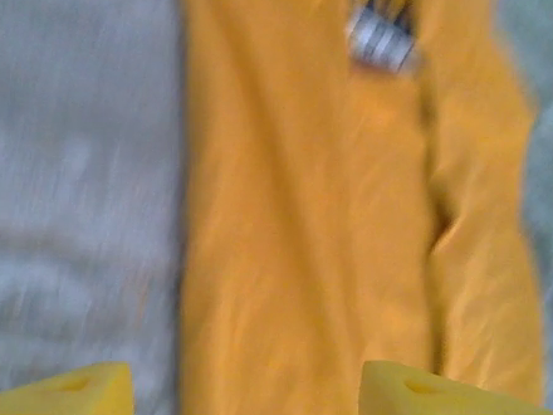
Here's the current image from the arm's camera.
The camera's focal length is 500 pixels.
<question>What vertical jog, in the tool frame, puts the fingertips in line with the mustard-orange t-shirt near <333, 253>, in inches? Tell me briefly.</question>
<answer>It's 2.6 inches down in the gripper's frame.</answer>
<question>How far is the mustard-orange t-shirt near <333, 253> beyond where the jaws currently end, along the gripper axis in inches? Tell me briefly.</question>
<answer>That'd be 6.3 inches.</answer>
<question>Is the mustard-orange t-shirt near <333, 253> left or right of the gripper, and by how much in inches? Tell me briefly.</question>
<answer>Roughly 1.9 inches to the right.</answer>
